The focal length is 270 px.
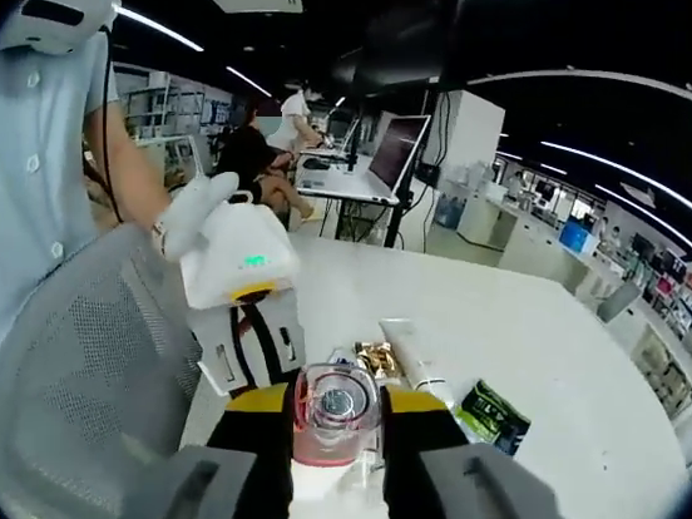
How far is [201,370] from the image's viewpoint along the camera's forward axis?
273mm

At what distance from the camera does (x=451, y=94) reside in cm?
364.0

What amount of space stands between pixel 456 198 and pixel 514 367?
12.226 feet

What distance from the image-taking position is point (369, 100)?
0.788 m

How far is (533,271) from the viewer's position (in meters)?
2.172

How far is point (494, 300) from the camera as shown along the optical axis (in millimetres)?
583

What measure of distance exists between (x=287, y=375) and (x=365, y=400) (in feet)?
0.329

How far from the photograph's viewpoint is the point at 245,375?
0.171 meters

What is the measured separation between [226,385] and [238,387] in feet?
0.034

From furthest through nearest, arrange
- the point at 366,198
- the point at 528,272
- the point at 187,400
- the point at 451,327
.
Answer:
the point at 528,272
the point at 366,198
the point at 451,327
the point at 187,400

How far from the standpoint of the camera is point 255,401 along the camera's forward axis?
8.8cm

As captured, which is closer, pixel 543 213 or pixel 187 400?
pixel 187 400

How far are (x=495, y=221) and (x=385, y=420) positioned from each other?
148.89 inches

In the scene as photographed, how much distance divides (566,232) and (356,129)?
7.196 ft

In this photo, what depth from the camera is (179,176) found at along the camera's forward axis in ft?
10.915

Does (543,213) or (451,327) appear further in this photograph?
(543,213)

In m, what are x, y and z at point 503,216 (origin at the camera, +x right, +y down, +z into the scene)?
(2.159, -0.614, 3.138)

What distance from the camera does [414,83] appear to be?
496 millimetres

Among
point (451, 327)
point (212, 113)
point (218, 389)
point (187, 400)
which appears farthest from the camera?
point (212, 113)

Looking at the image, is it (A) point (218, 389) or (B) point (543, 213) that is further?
(B) point (543, 213)

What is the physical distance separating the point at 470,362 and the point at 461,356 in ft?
0.061

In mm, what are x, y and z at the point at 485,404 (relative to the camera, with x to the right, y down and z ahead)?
(196, 198, 289)

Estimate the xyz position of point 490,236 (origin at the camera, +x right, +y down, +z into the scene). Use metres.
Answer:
(2.035, -0.343, 3.314)
